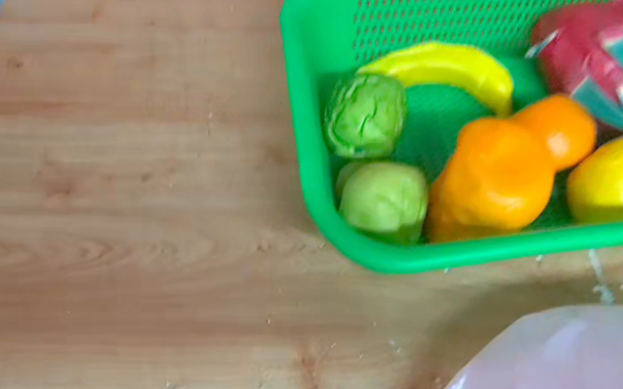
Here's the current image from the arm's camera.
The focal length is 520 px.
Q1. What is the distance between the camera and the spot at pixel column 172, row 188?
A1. Around 17.7 in.

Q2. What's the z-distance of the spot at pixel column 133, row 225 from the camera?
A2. Looks like 17.0 in.

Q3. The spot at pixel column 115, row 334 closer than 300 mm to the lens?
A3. No

